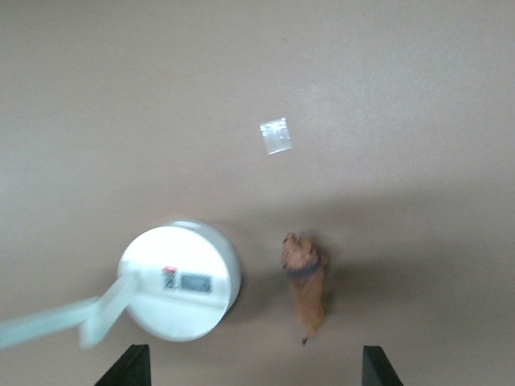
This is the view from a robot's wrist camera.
Prompt: Determine the axial distance between the fingertips and the brown plush. I need it in centimeters. Use a full sentence.
Response: Projected onto the approach axis, the distance from the fingertips to the brown plush comes to 12.2 centimeters.

Prompt: Move the end effector until it points at the brown plush — how far in each direction, sideways and vertical? I need it in centimeters. Use a full sentence.
Response: Lining the jaws up with the brown plush requires a translation of 2.8 centimeters to the right and 1.6 centimeters up.

